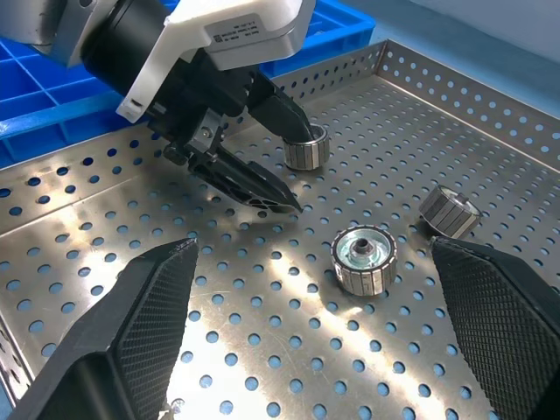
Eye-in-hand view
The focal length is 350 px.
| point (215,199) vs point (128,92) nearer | point (128,92) |
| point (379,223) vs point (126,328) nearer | point (126,328) |
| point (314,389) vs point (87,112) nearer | point (314,389) |
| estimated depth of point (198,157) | 7.7 inches |
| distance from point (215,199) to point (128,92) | 4.2 inches |
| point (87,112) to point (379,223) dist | 8.5 inches |
